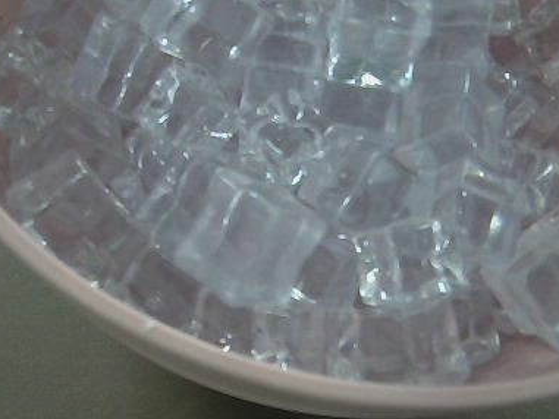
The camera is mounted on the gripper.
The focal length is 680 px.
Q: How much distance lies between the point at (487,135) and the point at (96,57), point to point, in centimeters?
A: 10.5 cm
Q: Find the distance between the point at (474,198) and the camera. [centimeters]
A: 17.3 cm
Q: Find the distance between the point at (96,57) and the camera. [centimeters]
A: 17.6 cm
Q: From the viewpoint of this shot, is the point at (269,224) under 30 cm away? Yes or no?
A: yes
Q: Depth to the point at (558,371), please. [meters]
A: 0.119 m
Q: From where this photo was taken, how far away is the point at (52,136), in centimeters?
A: 16.0 cm
